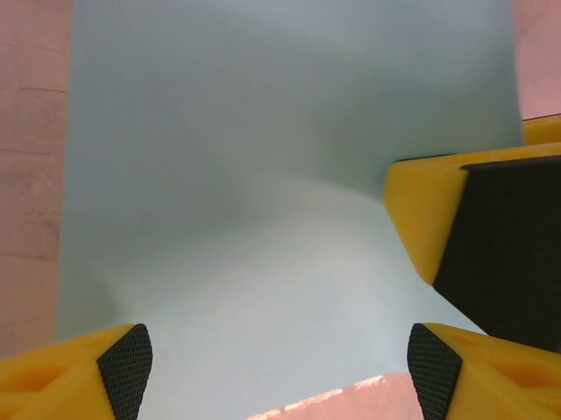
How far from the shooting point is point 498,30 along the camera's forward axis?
6.97 inches

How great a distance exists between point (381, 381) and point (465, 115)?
0.473 feet

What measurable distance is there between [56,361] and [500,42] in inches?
9.09

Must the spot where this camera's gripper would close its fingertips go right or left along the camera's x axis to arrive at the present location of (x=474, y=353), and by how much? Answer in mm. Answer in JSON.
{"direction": "right", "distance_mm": 40}

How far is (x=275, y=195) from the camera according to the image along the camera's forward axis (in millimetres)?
122

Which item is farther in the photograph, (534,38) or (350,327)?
(534,38)

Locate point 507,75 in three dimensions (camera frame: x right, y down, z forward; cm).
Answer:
(13.0, -7.6, 19.0)

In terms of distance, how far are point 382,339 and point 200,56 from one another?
150 millimetres

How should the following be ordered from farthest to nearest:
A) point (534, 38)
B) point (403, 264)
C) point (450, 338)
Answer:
1. point (534, 38)
2. point (403, 264)
3. point (450, 338)

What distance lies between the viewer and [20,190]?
0.083m

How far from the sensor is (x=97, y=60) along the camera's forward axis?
3.41 inches

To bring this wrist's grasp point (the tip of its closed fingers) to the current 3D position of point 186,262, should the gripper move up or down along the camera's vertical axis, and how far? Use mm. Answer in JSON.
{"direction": "up", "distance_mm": 19}

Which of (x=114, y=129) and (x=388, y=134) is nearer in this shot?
(x=114, y=129)

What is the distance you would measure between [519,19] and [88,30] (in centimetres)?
21.4

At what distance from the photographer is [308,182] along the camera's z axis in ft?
0.422

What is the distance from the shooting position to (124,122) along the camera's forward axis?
0.092 m

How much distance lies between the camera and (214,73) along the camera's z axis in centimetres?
10.3

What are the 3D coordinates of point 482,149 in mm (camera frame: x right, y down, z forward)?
(114, -34, 188)

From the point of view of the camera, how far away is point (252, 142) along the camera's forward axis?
0.114 metres

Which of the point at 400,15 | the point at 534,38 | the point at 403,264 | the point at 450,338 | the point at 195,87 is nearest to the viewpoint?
the point at 450,338

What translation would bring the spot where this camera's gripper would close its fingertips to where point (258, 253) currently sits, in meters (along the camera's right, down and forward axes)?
(-0.007, -0.020, 0.030)

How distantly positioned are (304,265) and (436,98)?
0.101 meters

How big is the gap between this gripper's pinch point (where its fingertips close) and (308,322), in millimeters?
51

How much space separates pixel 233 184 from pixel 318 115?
1.64 inches

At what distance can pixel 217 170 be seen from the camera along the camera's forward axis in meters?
0.109

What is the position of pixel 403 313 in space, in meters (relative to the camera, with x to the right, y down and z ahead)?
(0.066, 0.053, 0.176)
